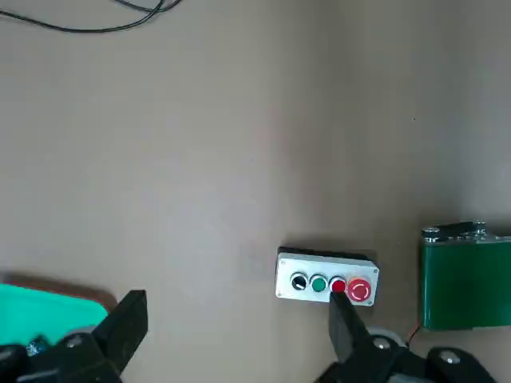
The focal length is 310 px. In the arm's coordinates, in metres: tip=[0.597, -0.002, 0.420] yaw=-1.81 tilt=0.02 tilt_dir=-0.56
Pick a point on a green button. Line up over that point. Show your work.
Green button: pixel (318, 285)
Spot straight below the gripper: (254, 198)
Gap right in the picture ~ 0.106 m
Gap up in the picture ~ -0.137 m
Picture right, in the arm's axes = (cos(yaw), sin(yaw)) = (cos(-1.81), sin(-1.81)) = (-0.237, -0.972)
Picture up, in the arm's axes = (-sin(yaw), cos(yaw)) = (0.972, -0.237)
Move = gap right * picture right + gap up * picture up = 0.106 * (-0.237, -0.972) + (-0.137) * (0.972, -0.237) = (-0.158, -0.071) m
Goal = tip + move = (0.597, -0.002) + (-0.158, -0.071) = (0.439, -0.073) m
Length of the move = sqrt((-0.158)**2 + (-0.071)**2) = 0.173 m
Lined up before the move (within 0.02 m)? 0.173 >= 0.02, so no
